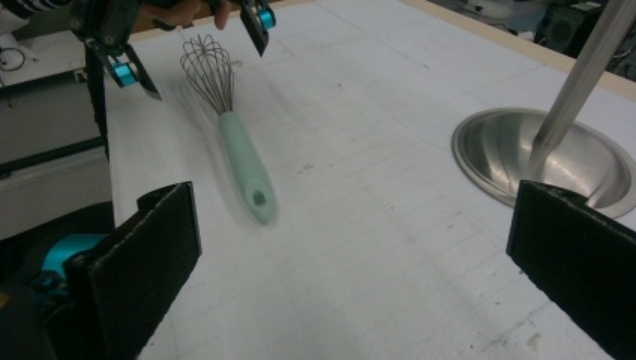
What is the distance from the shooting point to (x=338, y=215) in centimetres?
25.4

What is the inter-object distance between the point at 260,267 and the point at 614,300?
7.58 inches

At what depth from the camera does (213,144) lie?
0.325 m

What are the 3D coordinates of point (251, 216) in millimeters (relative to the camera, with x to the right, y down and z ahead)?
(-53, 29, 258)

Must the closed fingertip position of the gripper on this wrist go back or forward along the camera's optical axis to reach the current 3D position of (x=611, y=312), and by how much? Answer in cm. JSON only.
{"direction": "back", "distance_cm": 4.8}

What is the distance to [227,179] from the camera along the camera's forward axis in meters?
0.289

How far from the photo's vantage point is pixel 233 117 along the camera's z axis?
326mm

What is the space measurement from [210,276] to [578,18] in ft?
5.599

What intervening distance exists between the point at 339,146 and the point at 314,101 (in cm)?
8.6

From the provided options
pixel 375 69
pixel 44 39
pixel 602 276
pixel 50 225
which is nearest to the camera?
pixel 602 276

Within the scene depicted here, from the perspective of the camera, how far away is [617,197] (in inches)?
9.68

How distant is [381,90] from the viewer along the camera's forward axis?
0.380 meters

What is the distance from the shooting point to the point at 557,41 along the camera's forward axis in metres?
1.401

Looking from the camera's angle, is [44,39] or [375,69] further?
[44,39]

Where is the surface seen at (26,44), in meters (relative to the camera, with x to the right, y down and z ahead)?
(-1.931, -0.896, 2.148)

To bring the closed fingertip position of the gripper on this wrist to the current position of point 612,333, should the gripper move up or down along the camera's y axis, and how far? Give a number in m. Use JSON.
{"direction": "down", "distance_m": 0.024}

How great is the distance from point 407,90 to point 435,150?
0.353ft

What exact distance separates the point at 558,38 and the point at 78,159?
2.110 metres

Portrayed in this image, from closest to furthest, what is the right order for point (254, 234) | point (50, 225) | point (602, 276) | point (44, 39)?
point (602, 276)
point (254, 234)
point (50, 225)
point (44, 39)

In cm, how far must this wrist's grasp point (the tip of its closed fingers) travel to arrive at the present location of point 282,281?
12.6

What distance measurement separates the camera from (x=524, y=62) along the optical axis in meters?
0.414

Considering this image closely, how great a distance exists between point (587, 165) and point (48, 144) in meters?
1.846

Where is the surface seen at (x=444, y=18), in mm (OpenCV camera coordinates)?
(207, -262, 529)

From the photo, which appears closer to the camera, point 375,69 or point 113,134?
point 113,134

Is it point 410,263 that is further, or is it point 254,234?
point 254,234

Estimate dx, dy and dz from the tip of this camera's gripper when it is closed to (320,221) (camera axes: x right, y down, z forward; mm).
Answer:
(-7, 26, 139)

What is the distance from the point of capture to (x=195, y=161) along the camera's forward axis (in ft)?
1.014
